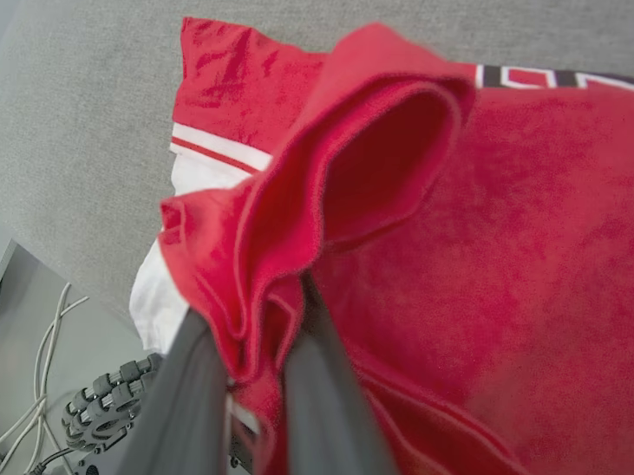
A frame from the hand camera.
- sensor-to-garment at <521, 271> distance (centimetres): 14.7
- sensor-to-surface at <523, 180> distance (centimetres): 15.2
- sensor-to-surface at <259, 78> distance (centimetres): 19.9
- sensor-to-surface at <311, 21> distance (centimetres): 22.0
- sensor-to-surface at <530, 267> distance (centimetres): 14.7
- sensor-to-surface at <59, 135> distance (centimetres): 32.2
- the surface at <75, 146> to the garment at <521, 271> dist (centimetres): 31.3
